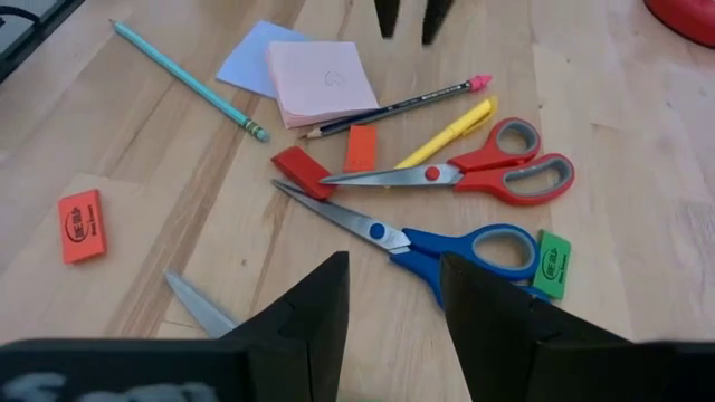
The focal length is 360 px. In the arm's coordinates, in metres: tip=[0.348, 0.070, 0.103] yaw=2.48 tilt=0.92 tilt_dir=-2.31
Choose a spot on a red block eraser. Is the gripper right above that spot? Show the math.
Red block eraser: at (298, 166)
Going straight down, the gripper lands at: (359, 340)
Offset right in the image ≈ -0.043 m
Offset up in the image ≈ 0.111 m
Image right, in the arm's axes = (cos(yaw), sin(yaw)) = (cos(2.48), sin(2.48)) = (-0.789, 0.614)
Image up, in the arm's axes = (-sin(yaw), cos(yaw)) = (-0.614, -0.789)
Move = offset right · image right + offset up · image up = -0.043 · (-0.789, 0.614) + 0.111 · (-0.614, -0.789) = (-0.034, -0.114) m
New position = tip + move = (0.348, 0.070) + (-0.034, -0.114) = (0.314, -0.044) m
Length of the move = √((-0.034)² + (-0.114)²) = 0.119 m
Lined up (within 0.02 m)? 0.119 ≥ 0.02, so no
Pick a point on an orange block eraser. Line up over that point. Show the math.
Orange block eraser: at (78, 207)
Going straight down, the gripper lands at: (359, 340)
Offset right in the image ≈ -0.174 m
Offset up in the image ≈ 0.071 m
Image right, in the arm's axes = (cos(yaw), sin(yaw)) = (cos(2.48), sin(2.48)) = (-0.789, 0.614)
Image up, in the arm's axes = (-sin(yaw), cos(yaw)) = (-0.614, -0.789)
Move = offset right · image right + offset up · image up = -0.174 · (-0.789, 0.614) + 0.071 · (-0.614, -0.789) = (0.094, -0.163) m
New position = tip + move = (0.348, 0.070) + (0.094, -0.163) = (0.442, -0.093) m
Length of the move = √(0.094² + (-0.163)²) = 0.188 m
Lined up before the move (within 0.02 m)? 0.188 ≥ 0.02, so no
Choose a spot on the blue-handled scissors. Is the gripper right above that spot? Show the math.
Blue-handled scissors: at (416, 247)
Going straight down, the gripper lands at: (359, 340)
Offset right in the image ≈ 0.036 m
Offset up in the image ≈ 0.056 m
Image right, in the arm's axes = (cos(yaw), sin(yaw)) = (cos(2.48), sin(2.48)) = (-0.789, 0.614)
Image up, in the arm's axes = (-sin(yaw), cos(yaw)) = (-0.614, -0.789)
Move = offset right · image right + offset up · image up = 0.036 · (-0.789, 0.614) + 0.056 · (-0.614, -0.789) = (-0.063, -0.022) m
New position = tip + move = (0.348, 0.070) + (-0.063, -0.022) = (0.285, 0.048) m
Length of the move = √((-0.063)² + (-0.022)²) = 0.067 m
Lined up (within 0.02 m)? 0.067 ≥ 0.02, so no
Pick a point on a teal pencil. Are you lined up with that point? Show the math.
Teal pencil: at (247, 123)
Going straight down, the gripper lands at: (359, 340)
Offset right in the image ≈ -0.084 m
Offset up in the image ≈ 0.149 m
Image right, in the arm's axes = (cos(yaw), sin(yaw)) = (cos(2.48), sin(2.48)) = (-0.789, 0.614)
Image up, in the arm's axes = (-sin(yaw), cos(yaw)) = (-0.614, -0.789)
Move = offset right · image right + offset up · image up = -0.084 · (-0.789, 0.614) + 0.149 · (-0.614, -0.789) = (-0.025, -0.169) m
New position = tip + move = (0.348, 0.070) + (-0.025, -0.169) = (0.323, -0.099) m
Length of the move = √((-0.025)² + (-0.169)²) = 0.171 m
Lined up (within 0.02 m)? 0.171 ≥ 0.02, so no
